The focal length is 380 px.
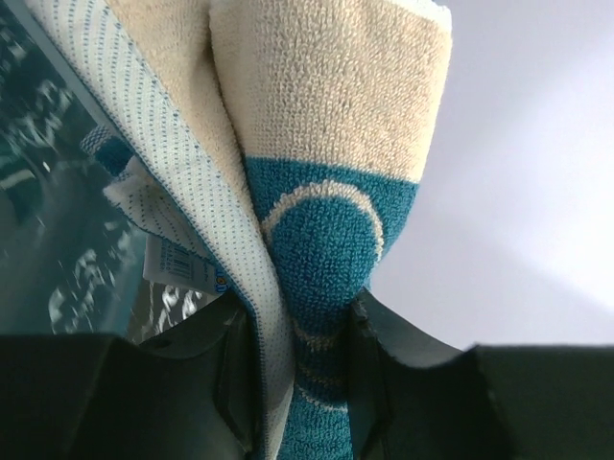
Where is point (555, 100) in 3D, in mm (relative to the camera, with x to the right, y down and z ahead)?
(251, -136, 375)

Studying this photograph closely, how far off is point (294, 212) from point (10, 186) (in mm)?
285

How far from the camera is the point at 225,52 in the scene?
108mm

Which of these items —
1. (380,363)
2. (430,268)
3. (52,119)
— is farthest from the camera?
(430,268)

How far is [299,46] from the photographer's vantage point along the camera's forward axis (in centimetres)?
9.8

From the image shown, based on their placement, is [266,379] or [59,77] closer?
[266,379]

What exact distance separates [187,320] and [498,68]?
0.383m

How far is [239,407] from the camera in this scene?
80 millimetres

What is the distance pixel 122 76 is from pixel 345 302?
3.34 inches

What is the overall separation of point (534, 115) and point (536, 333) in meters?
0.425

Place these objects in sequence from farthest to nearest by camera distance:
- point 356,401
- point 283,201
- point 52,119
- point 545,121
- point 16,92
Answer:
point 545,121
point 52,119
point 16,92
point 283,201
point 356,401

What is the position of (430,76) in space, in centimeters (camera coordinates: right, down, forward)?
(3.7, -4.7, 11.2)

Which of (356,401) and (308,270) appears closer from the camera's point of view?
(356,401)

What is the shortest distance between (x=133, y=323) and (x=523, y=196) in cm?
46.5

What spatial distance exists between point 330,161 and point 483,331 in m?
0.641

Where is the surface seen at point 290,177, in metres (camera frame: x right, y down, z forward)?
(-0.005, -0.016, 0.107)

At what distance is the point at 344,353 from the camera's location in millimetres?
110

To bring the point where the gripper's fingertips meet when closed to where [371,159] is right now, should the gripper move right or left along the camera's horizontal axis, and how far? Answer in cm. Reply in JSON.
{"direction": "right", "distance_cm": 2.0}

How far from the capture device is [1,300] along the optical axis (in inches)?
9.92

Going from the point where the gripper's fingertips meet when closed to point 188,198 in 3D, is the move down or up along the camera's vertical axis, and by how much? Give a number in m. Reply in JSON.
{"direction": "up", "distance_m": 0.029}

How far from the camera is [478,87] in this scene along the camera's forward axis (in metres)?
0.368

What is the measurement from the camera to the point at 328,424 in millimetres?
129

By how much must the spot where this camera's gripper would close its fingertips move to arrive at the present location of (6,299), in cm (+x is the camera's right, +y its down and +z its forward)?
(-20.7, 2.6, 10.6)

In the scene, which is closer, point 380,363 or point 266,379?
point 380,363

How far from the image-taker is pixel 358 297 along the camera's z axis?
0.111 m

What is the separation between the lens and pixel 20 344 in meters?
0.034

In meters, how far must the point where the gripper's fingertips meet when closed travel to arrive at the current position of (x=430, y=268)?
0.430
